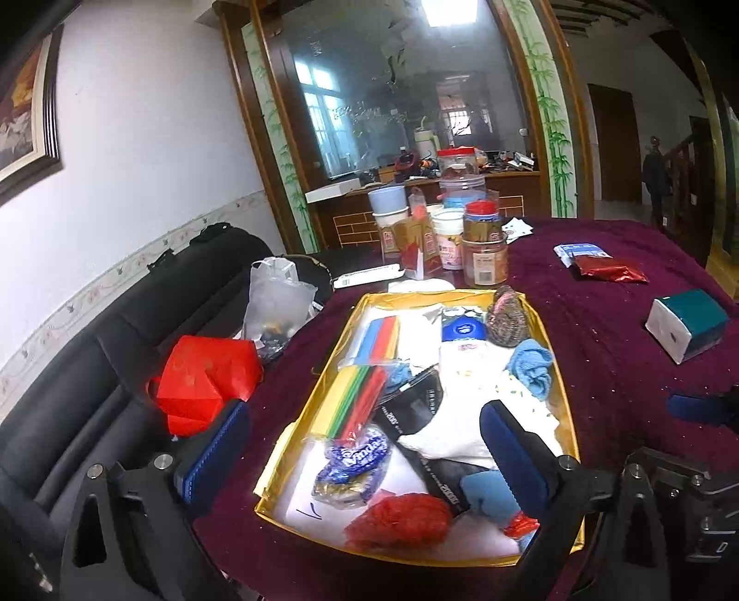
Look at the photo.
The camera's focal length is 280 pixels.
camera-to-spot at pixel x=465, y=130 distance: 44in
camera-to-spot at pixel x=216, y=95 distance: 46in
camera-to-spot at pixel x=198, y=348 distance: 30in
